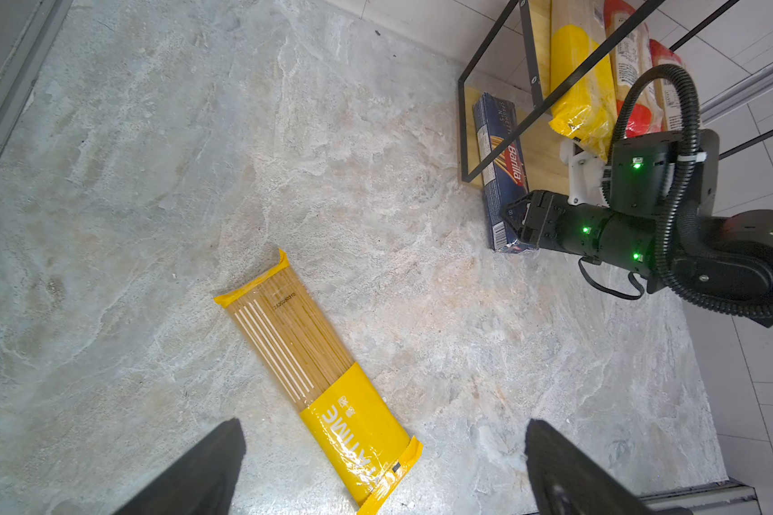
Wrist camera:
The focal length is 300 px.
Please find the distance between the yellow pack located at (x=373, y=454) and the gripper's fingertips.
Around 0.272 meters, I'd say.

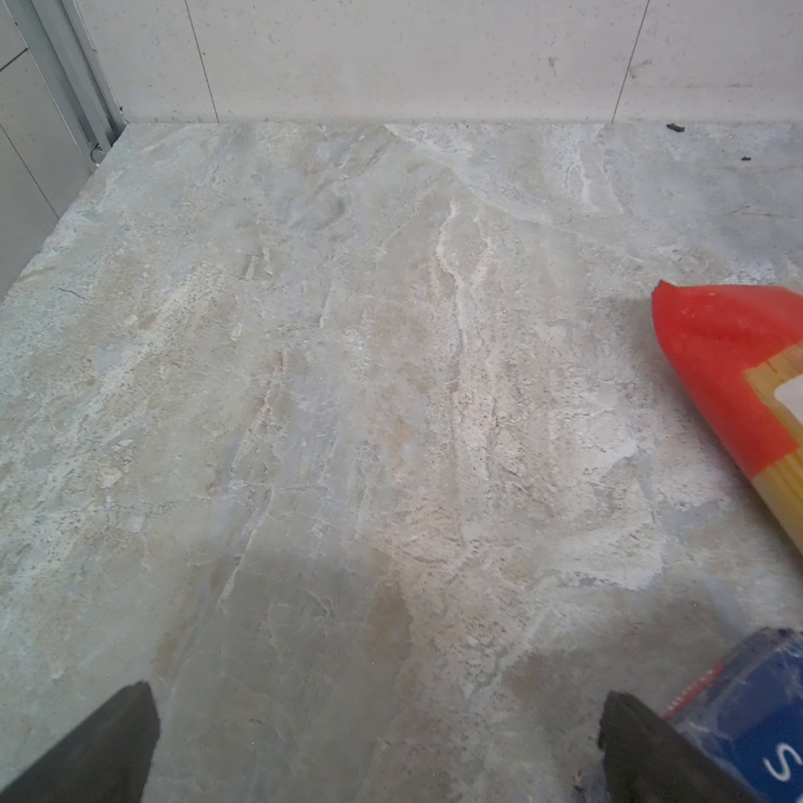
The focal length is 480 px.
Please find the distance between the dark blue pack located at (x=779, y=715) and the gripper's fingertips.
Around 0.101 meters, I'd say.

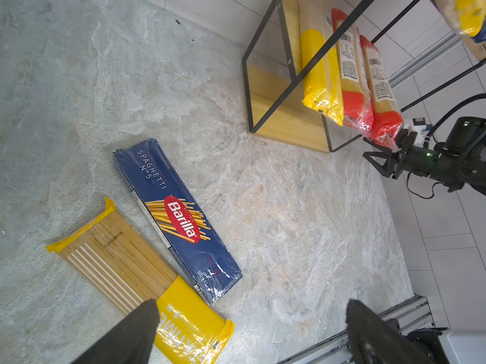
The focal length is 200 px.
Please find the distance between the yellow pack located at (x=323, y=95) and the gripper's fingertips.
Around 0.337 meters, I'd say.

